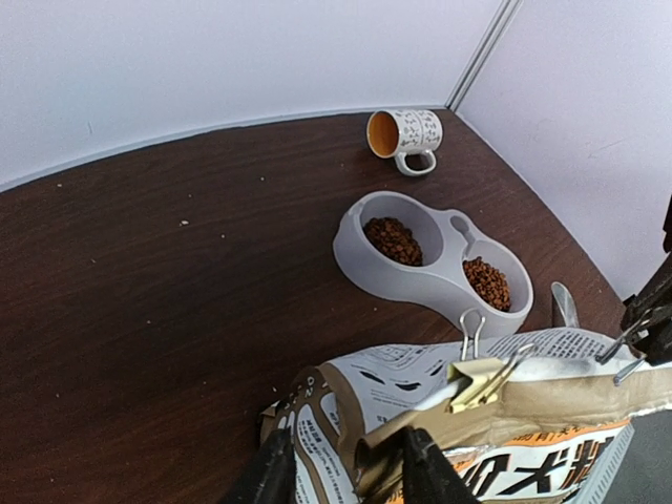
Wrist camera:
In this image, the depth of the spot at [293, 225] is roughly 0.472 m.
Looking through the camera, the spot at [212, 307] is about 0.370 m away.
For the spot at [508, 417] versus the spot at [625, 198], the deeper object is the spot at [625, 198].
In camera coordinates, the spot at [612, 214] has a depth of 0.659 m.
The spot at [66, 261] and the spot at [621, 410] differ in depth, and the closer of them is the spot at [621, 410].
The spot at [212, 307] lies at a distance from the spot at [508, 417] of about 0.329 m.
